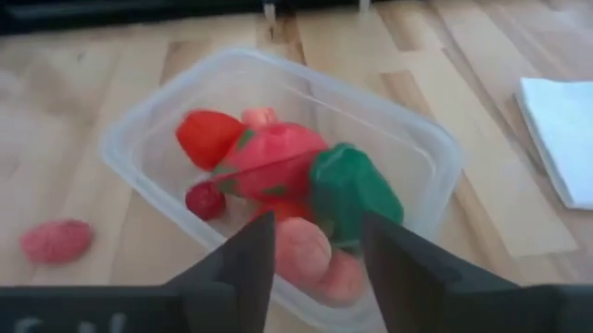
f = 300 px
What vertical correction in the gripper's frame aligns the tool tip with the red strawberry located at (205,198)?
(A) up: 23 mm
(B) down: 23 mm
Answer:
(B) down: 23 mm
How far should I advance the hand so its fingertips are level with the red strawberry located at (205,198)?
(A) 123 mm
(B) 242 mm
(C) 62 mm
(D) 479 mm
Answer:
(C) 62 mm
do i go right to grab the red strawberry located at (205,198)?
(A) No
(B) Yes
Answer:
(A) No
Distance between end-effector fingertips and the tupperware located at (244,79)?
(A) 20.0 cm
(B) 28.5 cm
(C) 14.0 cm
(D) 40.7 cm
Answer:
(A) 20.0 cm
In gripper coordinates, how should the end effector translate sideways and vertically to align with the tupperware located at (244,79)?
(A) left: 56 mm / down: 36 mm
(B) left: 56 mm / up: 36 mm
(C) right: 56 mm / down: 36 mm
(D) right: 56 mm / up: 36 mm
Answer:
(B) left: 56 mm / up: 36 mm
